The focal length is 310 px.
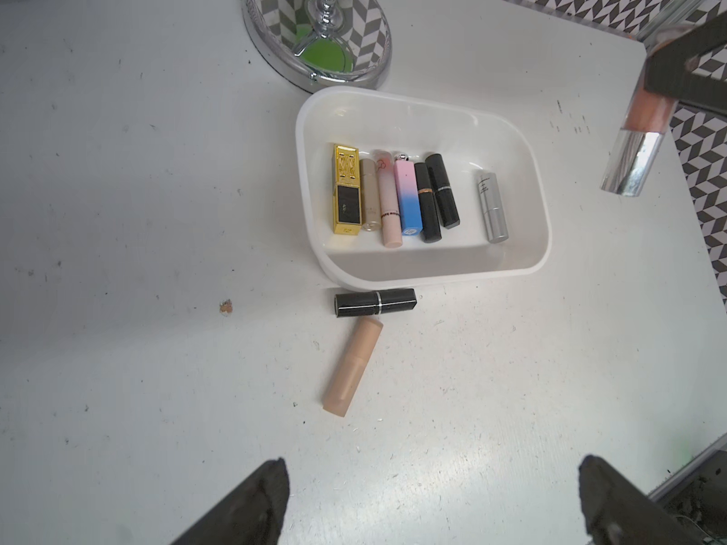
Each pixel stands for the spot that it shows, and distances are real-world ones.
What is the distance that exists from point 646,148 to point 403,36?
360mm

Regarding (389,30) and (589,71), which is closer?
(389,30)

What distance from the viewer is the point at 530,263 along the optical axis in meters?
0.303

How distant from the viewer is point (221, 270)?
11.50 inches

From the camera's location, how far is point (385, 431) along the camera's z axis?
0.284 meters

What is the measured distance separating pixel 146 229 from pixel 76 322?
0.079 metres

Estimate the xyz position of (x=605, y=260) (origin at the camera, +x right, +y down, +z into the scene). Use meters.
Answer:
(0.364, -0.019, 0.403)

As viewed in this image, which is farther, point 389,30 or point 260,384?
point 389,30

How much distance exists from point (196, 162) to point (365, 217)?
0.156 metres

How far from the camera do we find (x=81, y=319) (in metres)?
0.265

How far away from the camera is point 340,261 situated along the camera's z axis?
0.313 meters

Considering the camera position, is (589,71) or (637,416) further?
(589,71)

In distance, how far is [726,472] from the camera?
1.154ft

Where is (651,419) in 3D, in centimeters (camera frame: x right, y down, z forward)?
(40.7, 19.4, 35.6)

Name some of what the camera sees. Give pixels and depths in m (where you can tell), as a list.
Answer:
- white storage box (427,268)
- pink lipstick (636,142)
- black lipstick (375,302): 0.289 m
- beige lipstick (351,365): 0.280 m

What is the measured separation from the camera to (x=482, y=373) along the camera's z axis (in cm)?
31.9

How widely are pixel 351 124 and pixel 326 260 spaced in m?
0.138

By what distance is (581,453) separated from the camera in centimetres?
32.1
